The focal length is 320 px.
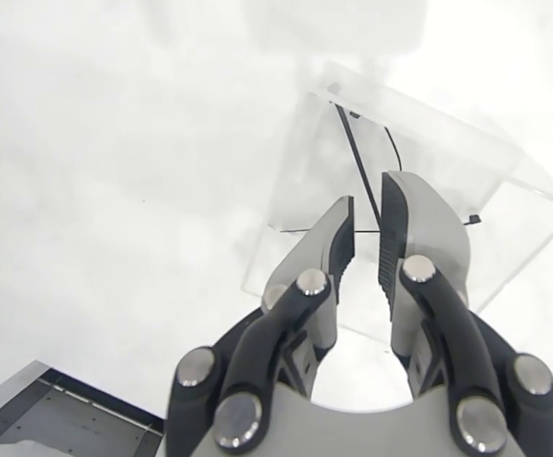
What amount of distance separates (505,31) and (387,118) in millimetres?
52

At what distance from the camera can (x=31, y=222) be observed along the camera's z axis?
23.0cm

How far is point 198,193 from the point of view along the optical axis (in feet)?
0.58

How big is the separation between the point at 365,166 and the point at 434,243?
0.06 metres

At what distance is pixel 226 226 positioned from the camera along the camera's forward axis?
18.5cm

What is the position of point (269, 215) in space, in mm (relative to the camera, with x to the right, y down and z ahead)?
(-1, -7, 172)

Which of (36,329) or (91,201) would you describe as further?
(36,329)

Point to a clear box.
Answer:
[485, 177]

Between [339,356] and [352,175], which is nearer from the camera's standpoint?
[352,175]

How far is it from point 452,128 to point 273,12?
0.270 ft

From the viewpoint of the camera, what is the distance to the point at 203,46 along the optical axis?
13.3 centimetres

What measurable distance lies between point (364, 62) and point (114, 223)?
0.17m

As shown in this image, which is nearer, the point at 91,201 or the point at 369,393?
the point at 91,201

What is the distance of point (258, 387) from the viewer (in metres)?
0.07

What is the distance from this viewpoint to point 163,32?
13.5cm

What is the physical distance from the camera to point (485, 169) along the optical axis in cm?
11.8

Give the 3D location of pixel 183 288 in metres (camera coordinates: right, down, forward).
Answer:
(-0.054, 0.036, 0.228)

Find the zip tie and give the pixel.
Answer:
(358,156)

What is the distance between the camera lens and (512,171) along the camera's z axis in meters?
0.11

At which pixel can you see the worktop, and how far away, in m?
(56, 55), 0.159 m
